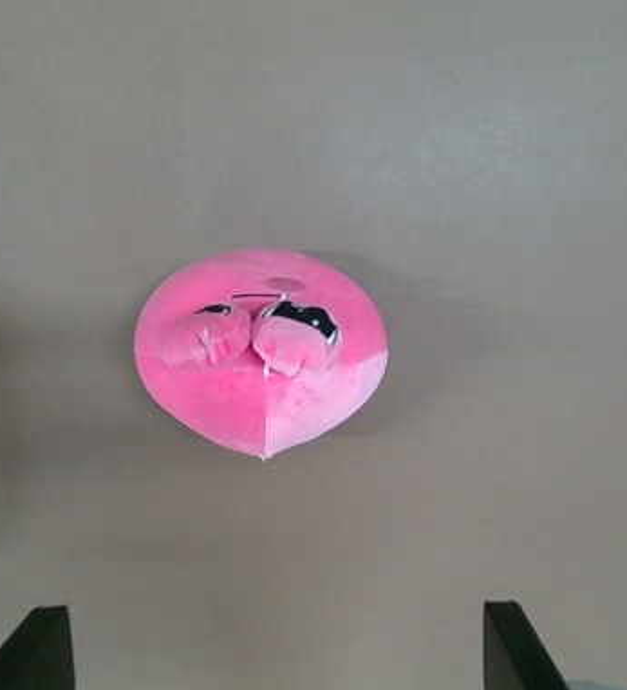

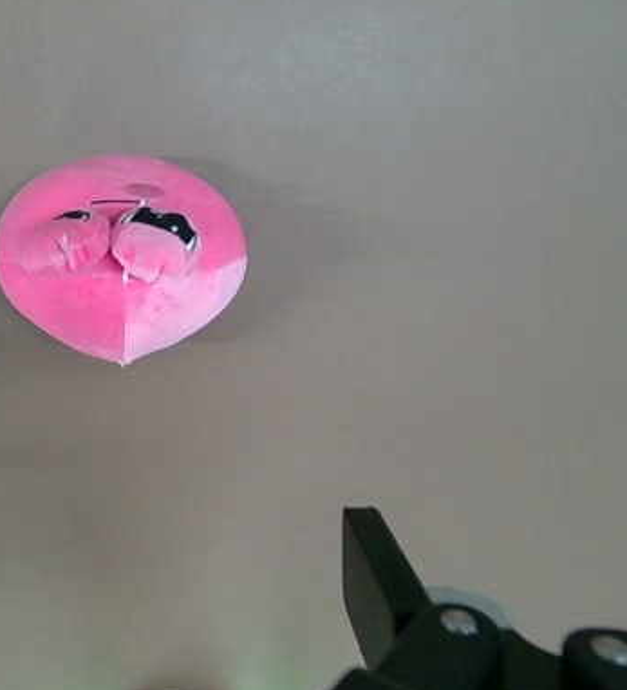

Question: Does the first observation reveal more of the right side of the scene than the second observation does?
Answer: No.

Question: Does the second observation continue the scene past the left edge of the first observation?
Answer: No.

